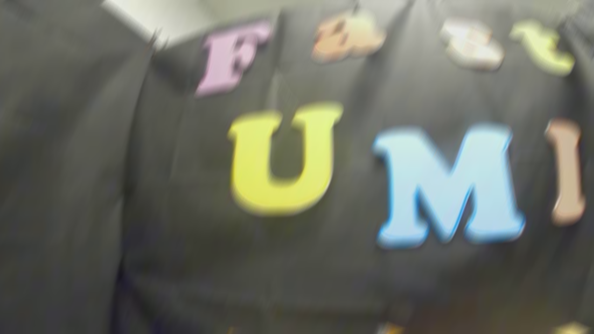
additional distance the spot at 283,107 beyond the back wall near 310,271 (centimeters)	20.8
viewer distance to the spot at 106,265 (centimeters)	85.1
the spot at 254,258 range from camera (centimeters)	74.1
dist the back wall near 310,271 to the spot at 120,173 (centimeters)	93.2
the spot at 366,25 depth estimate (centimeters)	90.1
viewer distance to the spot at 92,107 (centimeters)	91.0
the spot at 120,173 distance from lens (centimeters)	104.3
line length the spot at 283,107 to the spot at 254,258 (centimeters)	53.6
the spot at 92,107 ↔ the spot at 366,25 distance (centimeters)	113.0
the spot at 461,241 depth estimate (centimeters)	57.1
